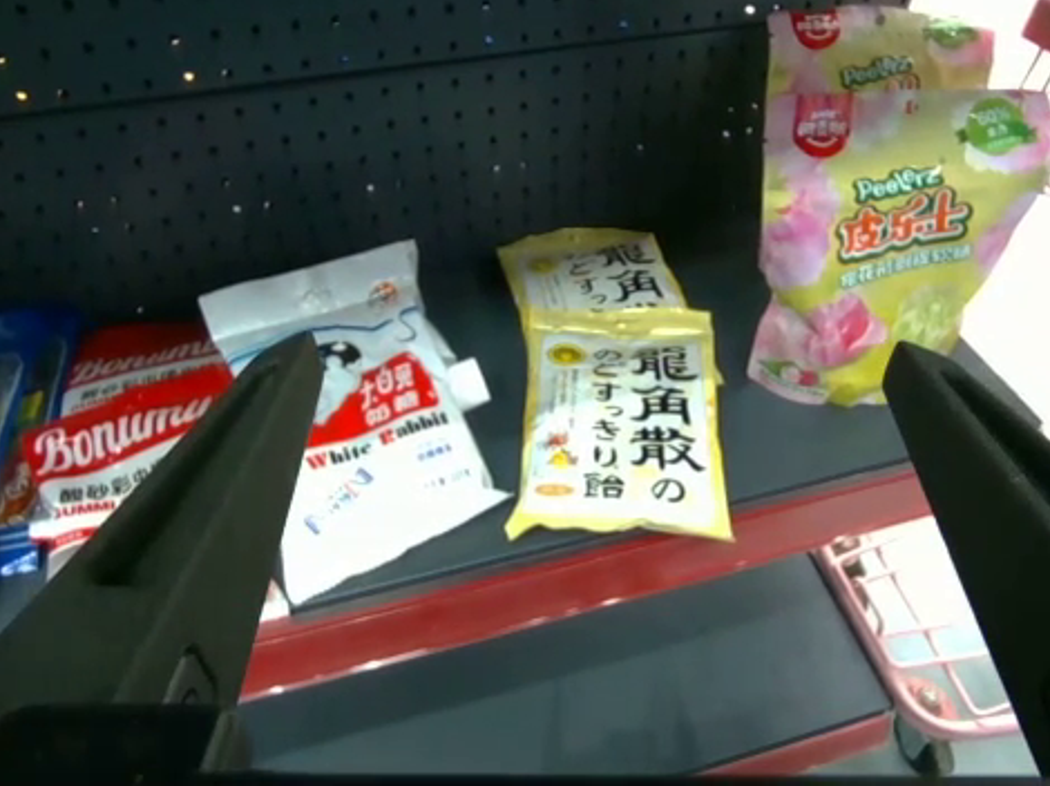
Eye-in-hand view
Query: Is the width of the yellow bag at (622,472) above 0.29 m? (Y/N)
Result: N
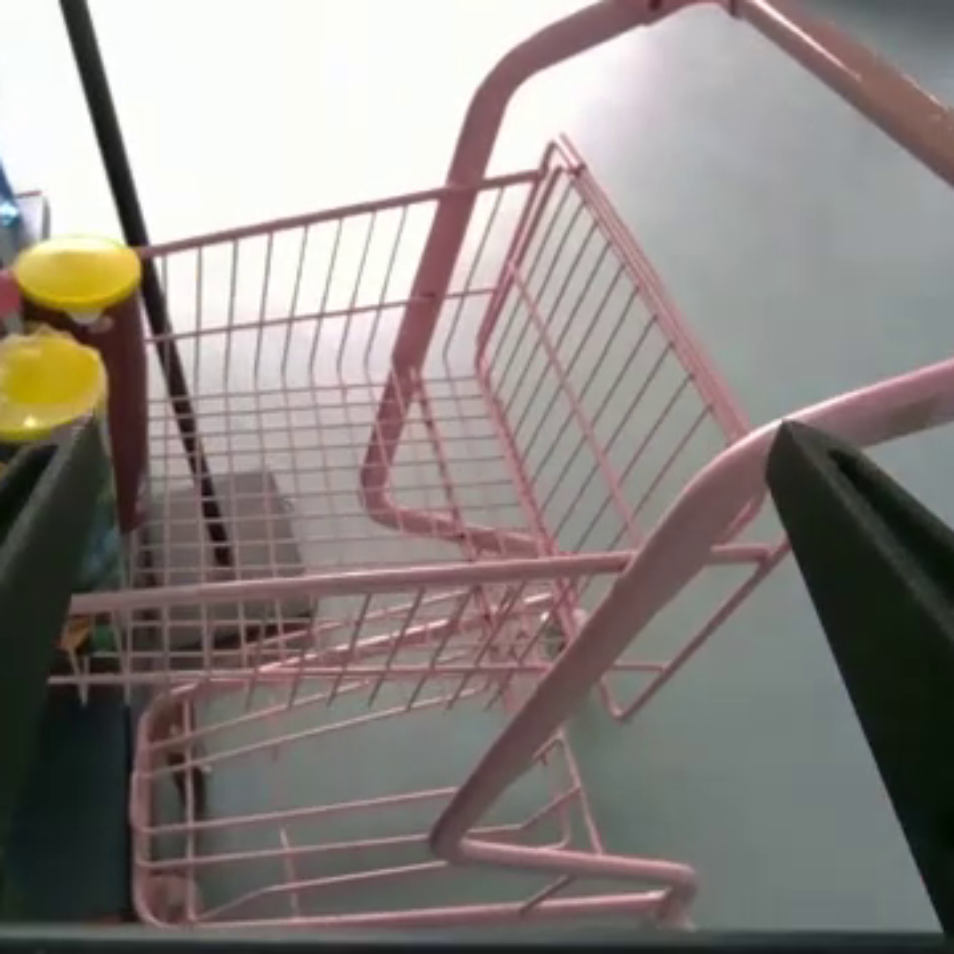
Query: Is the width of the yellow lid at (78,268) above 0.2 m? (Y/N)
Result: N
